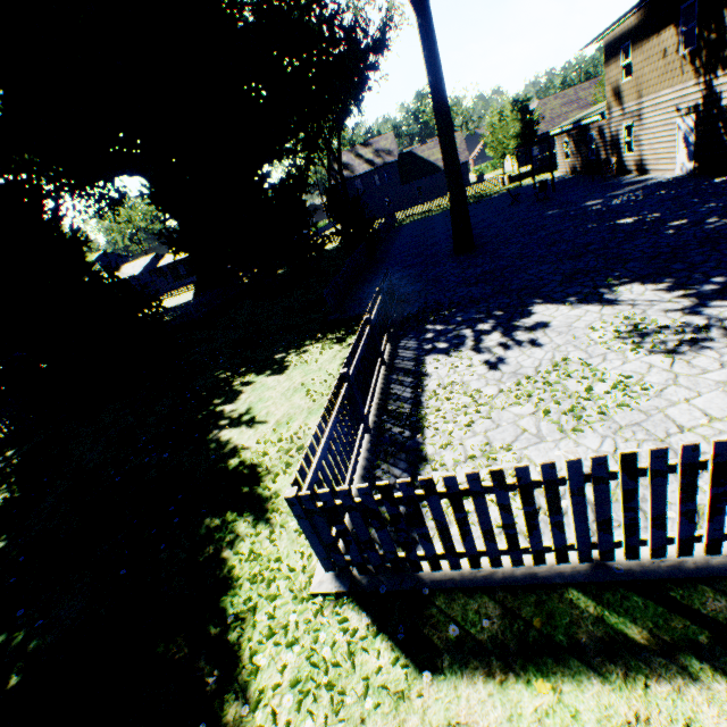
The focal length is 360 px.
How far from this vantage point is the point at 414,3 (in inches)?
521

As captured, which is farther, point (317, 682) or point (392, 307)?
point (392, 307)

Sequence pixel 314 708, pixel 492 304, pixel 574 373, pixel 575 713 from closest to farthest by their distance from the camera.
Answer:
pixel 575 713 < pixel 314 708 < pixel 574 373 < pixel 492 304

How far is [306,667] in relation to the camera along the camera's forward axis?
335 centimetres

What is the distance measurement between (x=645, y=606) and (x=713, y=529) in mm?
816

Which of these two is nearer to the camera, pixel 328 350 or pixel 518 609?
pixel 518 609

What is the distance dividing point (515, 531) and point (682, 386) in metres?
3.57

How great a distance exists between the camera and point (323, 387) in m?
8.56

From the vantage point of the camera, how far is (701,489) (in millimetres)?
3604

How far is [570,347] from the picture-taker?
6.65 meters

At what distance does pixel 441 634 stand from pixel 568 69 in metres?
104

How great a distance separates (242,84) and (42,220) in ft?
49.0

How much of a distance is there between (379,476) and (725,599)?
3.51 m

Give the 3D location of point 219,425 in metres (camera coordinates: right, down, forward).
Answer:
(-3.39, 1.46, 8.58)

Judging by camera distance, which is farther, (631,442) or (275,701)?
(631,442)

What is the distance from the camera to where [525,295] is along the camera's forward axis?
9.52 m

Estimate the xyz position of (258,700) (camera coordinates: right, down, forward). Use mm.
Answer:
(-924, 2962, 3197)

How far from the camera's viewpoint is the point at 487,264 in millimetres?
13383

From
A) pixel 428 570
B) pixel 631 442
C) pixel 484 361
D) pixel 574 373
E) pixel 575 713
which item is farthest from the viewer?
pixel 484 361

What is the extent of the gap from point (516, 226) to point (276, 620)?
18712 millimetres

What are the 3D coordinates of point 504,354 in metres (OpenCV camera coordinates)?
(2.79, -0.17, 7.16)

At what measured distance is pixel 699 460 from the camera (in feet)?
8.79

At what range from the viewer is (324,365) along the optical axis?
9.82 meters
